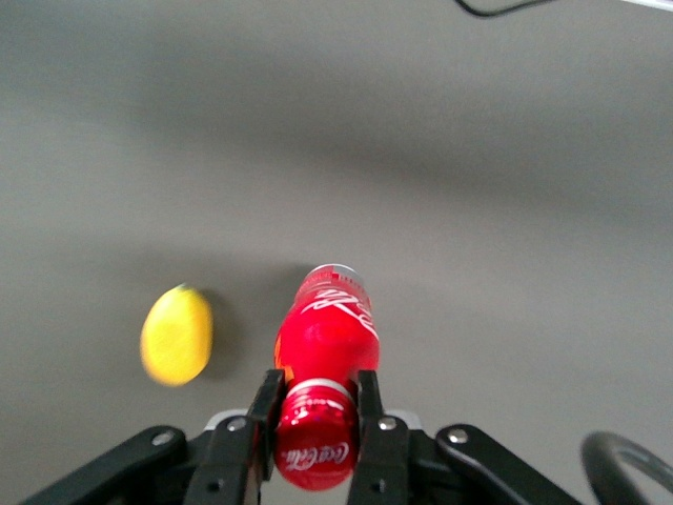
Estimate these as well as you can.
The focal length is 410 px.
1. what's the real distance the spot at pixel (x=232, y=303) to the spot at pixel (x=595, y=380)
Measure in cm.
36.2
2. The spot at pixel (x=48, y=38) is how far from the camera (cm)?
34.6
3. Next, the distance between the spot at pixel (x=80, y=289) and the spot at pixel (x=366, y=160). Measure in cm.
28.6
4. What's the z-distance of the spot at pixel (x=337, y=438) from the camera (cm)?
12.2
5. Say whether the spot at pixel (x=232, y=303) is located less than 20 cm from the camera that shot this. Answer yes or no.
no
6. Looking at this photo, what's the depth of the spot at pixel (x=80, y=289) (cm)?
36.6
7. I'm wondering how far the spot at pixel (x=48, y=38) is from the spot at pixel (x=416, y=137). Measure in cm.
33.1
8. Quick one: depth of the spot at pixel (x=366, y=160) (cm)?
36.8
